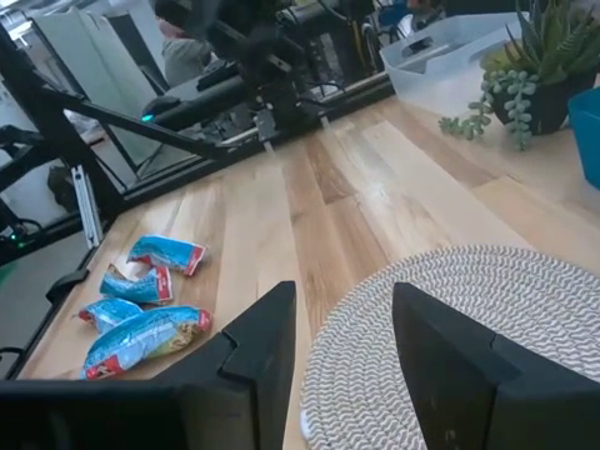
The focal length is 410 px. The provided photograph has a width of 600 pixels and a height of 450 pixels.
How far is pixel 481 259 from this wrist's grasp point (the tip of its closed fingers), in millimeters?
212

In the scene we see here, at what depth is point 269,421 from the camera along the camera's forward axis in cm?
7.0

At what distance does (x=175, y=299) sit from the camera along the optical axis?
0.42m

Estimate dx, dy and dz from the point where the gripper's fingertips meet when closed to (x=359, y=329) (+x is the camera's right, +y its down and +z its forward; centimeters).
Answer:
(2.8, 5.2, 16.8)

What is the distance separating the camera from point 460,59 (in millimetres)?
490

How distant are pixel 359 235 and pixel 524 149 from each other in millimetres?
187

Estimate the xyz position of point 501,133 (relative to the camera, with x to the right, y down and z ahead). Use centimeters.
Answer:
(22.3, -10.1, 44.3)

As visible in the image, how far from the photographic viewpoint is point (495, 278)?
267 millimetres

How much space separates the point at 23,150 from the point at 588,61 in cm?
86.1

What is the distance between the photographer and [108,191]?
0.74 metres

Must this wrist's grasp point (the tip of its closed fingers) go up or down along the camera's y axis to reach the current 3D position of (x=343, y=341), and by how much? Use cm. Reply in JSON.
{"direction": "down", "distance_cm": 6.0}

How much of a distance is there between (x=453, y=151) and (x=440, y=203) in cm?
10.4

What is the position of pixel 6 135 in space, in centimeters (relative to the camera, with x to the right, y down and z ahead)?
(-52.8, -16.1, 73.5)

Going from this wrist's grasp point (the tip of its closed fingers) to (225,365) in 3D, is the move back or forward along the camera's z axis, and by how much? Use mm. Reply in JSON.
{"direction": "back", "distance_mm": 47}

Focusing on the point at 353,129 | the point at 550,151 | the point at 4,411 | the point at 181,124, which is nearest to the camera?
the point at 4,411

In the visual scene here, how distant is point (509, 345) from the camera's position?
0.07 m

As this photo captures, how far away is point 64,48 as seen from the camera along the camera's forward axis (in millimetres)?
3097

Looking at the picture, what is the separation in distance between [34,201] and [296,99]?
3.63 m

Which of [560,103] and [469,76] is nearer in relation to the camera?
[560,103]

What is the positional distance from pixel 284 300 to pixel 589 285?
0.23 metres

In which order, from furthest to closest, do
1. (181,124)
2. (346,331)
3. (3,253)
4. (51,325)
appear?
(181,124) → (3,253) → (51,325) → (346,331)

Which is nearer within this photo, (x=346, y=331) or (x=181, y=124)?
(x=346, y=331)

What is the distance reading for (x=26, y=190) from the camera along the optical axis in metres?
3.50

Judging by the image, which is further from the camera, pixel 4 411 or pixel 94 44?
pixel 94 44

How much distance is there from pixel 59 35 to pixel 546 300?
12.291ft

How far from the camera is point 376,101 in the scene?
0.70 m

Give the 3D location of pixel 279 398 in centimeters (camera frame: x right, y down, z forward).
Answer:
(-0.4, 3.4, 7.9)
